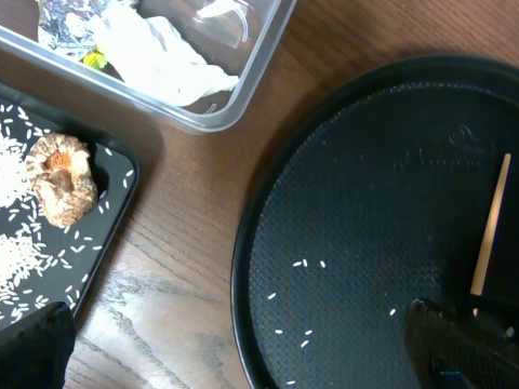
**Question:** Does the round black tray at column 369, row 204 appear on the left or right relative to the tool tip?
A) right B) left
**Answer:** A)

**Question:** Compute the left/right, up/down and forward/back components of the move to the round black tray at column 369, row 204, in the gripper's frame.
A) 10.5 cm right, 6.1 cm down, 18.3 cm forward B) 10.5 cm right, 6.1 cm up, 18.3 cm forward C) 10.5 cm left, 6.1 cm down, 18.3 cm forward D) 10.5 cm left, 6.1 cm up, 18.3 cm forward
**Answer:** A)

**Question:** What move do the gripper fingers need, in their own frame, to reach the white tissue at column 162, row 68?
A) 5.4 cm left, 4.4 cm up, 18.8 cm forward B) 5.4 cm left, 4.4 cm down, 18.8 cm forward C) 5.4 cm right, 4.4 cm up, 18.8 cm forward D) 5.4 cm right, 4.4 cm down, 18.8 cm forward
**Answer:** A)

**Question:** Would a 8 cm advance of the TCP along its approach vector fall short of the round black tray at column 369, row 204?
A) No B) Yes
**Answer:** B)

